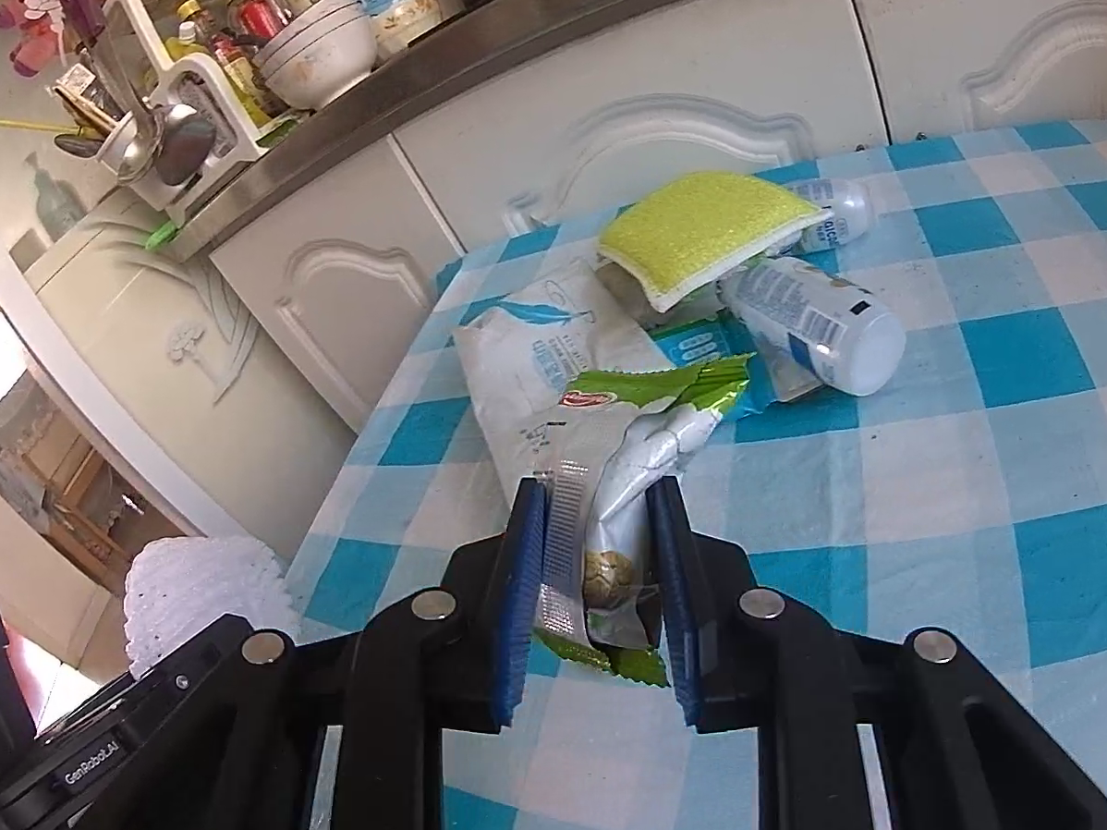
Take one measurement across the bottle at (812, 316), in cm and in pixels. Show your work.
Actual size ≈ 3.8 cm
Edge pixels: (791, 362), (831, 276)
Size in pixels = √((831 - 791)² + (362 - 276)²) = 95 px
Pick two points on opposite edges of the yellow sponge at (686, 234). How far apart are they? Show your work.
Actual size ≈ 8.5 cm
Edge pixels: (624, 270), (775, 184)
Size in pixels = √((775 - 624)² + (270 - 184)²) = 174 px
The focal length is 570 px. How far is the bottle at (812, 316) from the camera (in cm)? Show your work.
Distance = focal length × actual size / size in pixels = 570 × 3.8 / 95 = 22.8 cm
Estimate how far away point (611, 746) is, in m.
0.16
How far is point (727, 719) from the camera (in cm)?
6.3
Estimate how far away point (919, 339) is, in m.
0.24
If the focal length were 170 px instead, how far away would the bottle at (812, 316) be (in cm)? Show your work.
Distance = focal length × actual size / size in pixels = 170 × 3.8 / 95 = 6.8 cm
